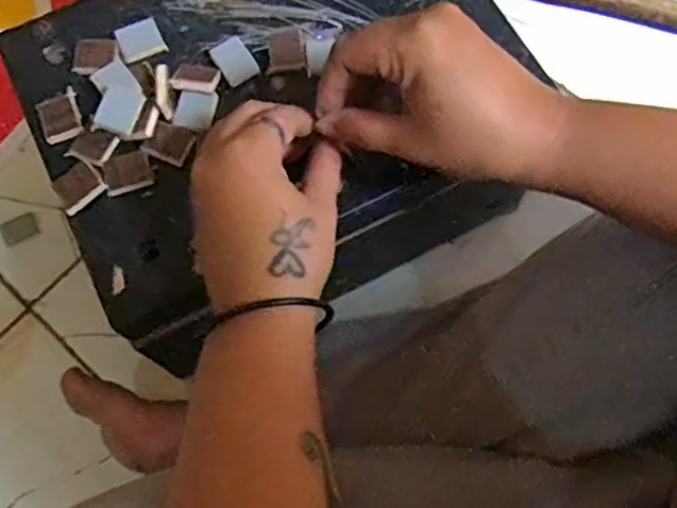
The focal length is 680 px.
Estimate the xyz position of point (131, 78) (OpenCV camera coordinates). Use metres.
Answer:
(-0.117, -0.100, 0.386)

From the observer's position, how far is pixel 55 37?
407mm

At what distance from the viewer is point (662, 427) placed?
1.196 ft

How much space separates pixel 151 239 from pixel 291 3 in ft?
0.545

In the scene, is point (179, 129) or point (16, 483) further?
point (16, 483)

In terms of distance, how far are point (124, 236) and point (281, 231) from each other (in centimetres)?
11.6

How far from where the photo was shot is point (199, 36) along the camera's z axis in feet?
1.327

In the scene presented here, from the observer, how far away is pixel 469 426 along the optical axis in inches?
15.15

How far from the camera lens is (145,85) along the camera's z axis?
386 millimetres

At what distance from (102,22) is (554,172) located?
28.2 centimetres

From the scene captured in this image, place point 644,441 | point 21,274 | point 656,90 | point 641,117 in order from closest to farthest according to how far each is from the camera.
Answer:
point 641,117 → point 644,441 → point 21,274 → point 656,90

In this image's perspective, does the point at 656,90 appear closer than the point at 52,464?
No

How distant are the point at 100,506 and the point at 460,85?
0.235 m

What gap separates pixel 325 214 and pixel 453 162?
0.211 ft

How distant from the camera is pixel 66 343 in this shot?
1.591 feet

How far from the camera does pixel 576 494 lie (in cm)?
36.8

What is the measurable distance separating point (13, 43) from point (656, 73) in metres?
0.509

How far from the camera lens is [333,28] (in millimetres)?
404

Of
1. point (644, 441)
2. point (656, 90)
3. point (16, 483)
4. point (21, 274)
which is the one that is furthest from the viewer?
point (656, 90)

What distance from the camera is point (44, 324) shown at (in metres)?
0.491

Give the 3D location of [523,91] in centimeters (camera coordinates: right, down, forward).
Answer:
(8.0, -7.0, 29.4)

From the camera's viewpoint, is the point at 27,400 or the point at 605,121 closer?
the point at 605,121

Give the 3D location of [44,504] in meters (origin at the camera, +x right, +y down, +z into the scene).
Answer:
(-0.195, 0.166, 0.451)
